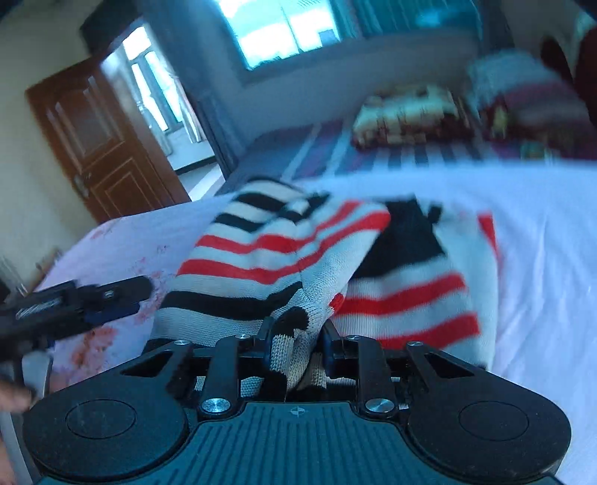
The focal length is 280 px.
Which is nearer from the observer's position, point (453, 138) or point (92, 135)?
point (453, 138)

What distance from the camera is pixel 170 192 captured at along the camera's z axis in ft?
7.521

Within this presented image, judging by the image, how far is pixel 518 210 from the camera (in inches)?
8.55

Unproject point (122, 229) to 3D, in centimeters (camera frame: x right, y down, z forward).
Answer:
(-43.0, -7.1, 57.8)

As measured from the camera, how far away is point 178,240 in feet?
1.347

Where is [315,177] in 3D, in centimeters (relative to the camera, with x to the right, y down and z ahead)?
(6.3, -31.3, 103.3)

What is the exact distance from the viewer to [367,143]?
1027 mm

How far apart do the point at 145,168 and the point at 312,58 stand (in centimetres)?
162.5

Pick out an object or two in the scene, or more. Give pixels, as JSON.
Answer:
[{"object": "white bedsheet", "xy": [540, 243]}, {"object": "striped sweater", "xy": [299, 262]}]

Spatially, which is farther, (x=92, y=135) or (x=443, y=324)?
(x=92, y=135)

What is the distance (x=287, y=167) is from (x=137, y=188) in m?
1.540

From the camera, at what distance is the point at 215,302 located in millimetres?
168

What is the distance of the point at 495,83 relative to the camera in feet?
2.507

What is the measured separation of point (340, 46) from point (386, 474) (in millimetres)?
1760

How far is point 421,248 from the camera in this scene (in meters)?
0.205

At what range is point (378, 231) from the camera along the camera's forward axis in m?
0.226

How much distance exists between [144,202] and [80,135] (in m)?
0.832

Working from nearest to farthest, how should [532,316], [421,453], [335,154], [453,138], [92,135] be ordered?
1. [421,453]
2. [532,316]
3. [453,138]
4. [335,154]
5. [92,135]
